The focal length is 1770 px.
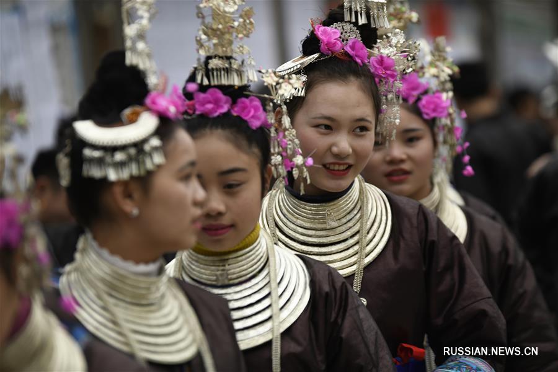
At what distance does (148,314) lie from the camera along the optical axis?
14.5ft

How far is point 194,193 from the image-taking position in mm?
4523

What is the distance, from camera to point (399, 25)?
7.67 meters

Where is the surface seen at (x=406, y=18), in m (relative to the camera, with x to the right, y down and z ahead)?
(0.56, -0.74, 7.82)

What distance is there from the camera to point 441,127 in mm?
8070

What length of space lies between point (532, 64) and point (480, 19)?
7711 millimetres

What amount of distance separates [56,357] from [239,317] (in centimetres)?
138

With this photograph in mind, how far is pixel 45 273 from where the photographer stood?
386 centimetres

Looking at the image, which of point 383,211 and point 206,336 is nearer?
point 206,336

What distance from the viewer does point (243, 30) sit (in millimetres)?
5500

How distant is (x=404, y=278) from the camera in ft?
20.9

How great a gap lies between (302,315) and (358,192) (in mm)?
1228

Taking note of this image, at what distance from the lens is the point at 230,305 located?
17.3ft

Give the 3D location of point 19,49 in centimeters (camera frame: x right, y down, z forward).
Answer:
(-178, -93, 1215)

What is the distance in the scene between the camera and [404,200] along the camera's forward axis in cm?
674

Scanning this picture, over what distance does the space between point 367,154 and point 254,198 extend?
1.11 meters

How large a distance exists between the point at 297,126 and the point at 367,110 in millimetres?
259

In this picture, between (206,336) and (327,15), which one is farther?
(327,15)

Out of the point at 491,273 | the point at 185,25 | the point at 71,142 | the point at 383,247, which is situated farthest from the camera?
the point at 185,25

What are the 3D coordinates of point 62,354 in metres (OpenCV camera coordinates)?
(-0.49, 0.38, 3.97)

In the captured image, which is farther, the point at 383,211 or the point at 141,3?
the point at 383,211

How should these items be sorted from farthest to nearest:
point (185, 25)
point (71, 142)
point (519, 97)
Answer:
1. point (519, 97)
2. point (185, 25)
3. point (71, 142)

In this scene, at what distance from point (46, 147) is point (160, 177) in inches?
289
